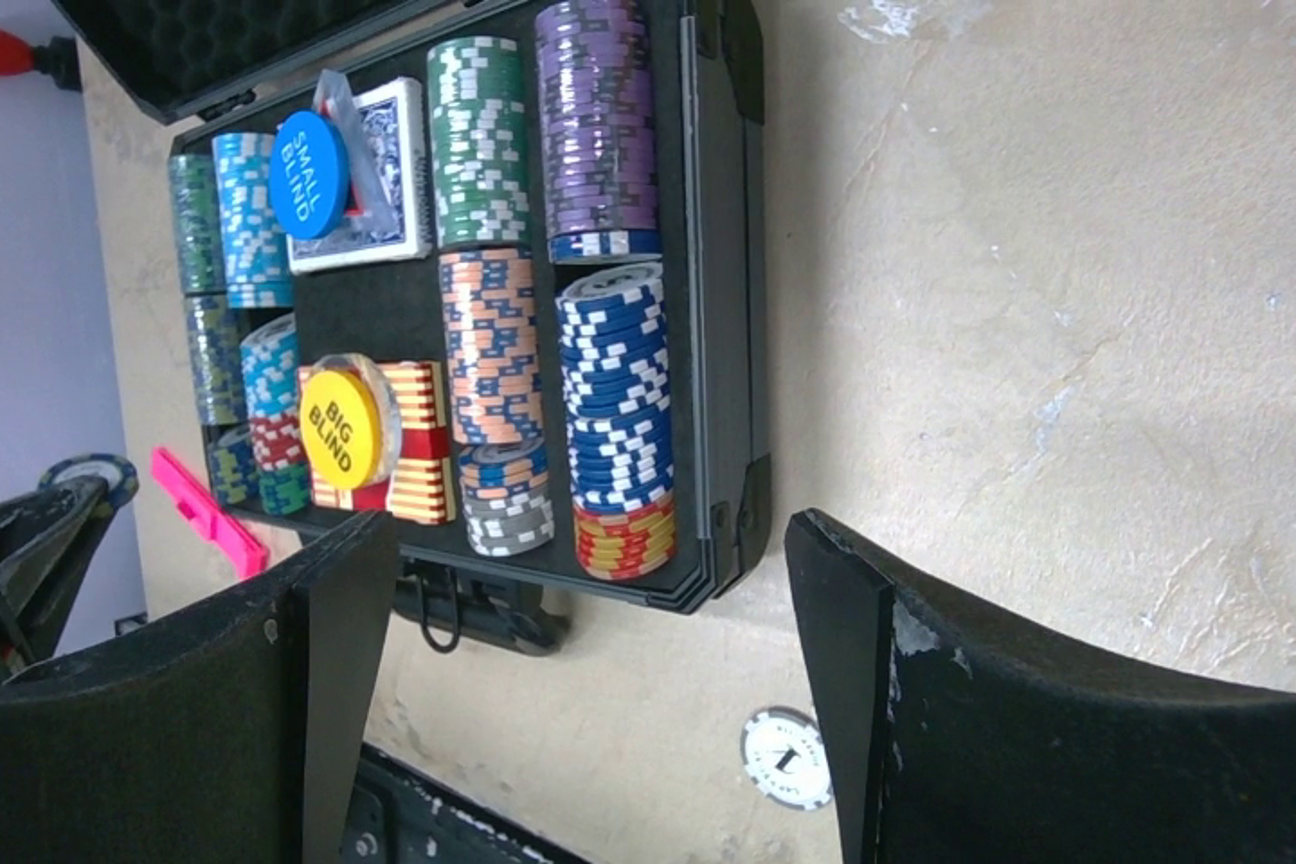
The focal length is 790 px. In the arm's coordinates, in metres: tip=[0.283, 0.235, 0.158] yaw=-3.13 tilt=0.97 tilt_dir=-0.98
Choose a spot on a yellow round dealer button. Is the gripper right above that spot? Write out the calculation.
Yellow round dealer button: pixel (339, 423)
Spot straight below the gripper: (867, 444)
Error right in the picture ≈ -0.188 m
Error up in the picture ≈ 0.001 m
Picture right, in the arm's axes = (cos(yaw), sin(yaw)) = (cos(-3.13), sin(-3.13)) = (-1.000, -0.012)
Picture up, in the arm's axes = (-sin(yaw), cos(yaw)) = (0.012, -1.000)
Move = error right × picture right + error up × picture up = -0.188 × (-1.000, -0.012) + 0.001 × (0.012, -1.000) = (0.188, 0.001) m
New position = tip + move = (0.283, 0.235) + (0.188, 0.001) = (0.471, 0.236) m
Distance to move = √(0.188² + 0.001²) = 0.188 m
Lined up (within 0.02 m)? 0.188 ≥ 0.02, so no
